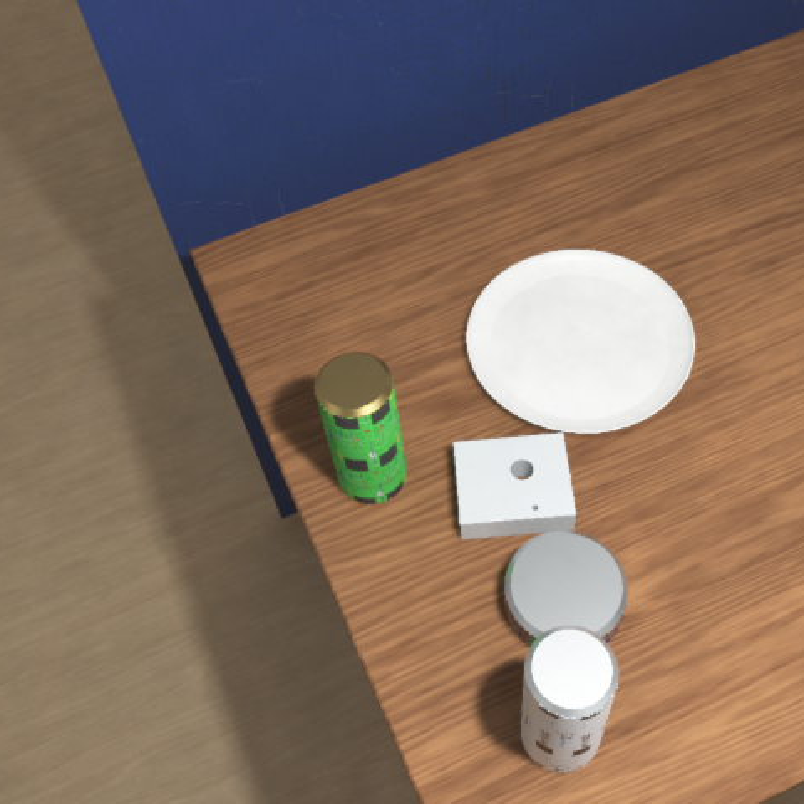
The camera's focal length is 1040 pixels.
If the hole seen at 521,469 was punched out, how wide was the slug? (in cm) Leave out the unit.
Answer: 1.8
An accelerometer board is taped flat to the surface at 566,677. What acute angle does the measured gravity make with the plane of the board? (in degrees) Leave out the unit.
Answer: 90
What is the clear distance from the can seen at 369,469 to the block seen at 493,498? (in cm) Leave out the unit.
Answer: 3.7
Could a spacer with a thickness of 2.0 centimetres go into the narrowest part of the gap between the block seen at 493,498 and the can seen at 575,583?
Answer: no
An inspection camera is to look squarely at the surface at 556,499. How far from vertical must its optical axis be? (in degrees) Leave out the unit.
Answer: 0
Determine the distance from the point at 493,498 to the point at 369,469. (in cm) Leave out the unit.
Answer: 9.4
